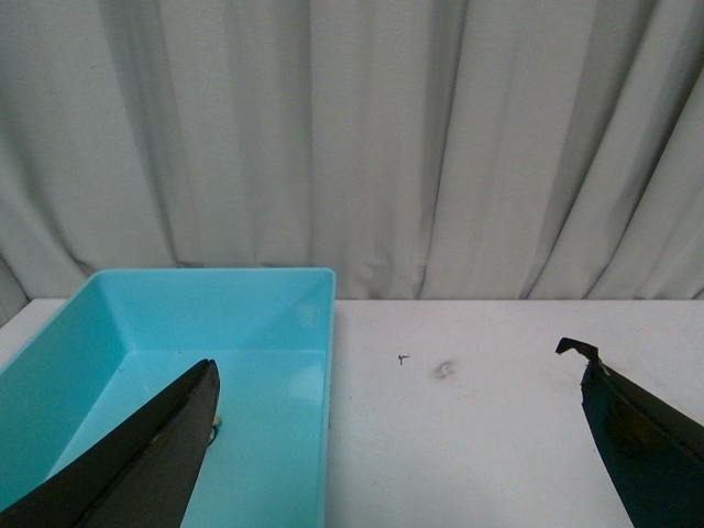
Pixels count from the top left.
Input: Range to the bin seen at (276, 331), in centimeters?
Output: 47 centimeters
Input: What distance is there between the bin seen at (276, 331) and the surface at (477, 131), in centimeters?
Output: 29 centimeters
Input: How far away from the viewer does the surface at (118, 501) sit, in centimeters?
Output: 6 centimeters
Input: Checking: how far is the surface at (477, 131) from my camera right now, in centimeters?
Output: 43 centimeters
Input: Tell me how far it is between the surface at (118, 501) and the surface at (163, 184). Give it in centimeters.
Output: 46 centimeters
